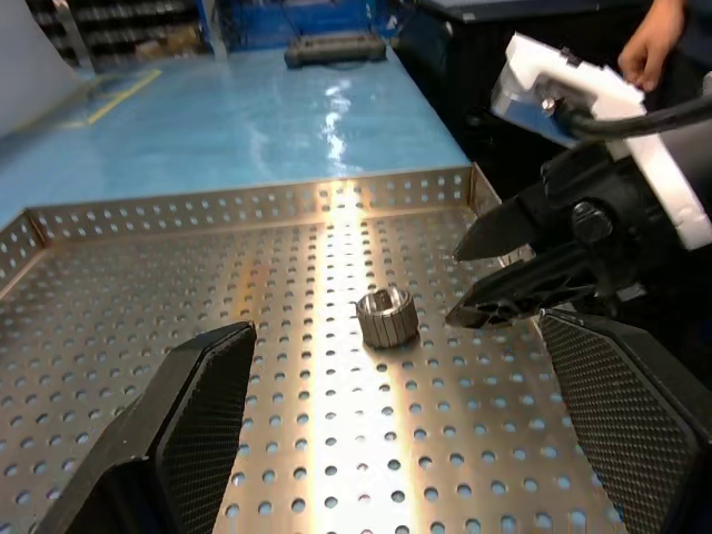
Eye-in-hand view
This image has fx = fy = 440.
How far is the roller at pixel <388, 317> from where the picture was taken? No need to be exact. 24 cm from the camera.
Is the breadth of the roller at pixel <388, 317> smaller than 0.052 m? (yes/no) Yes
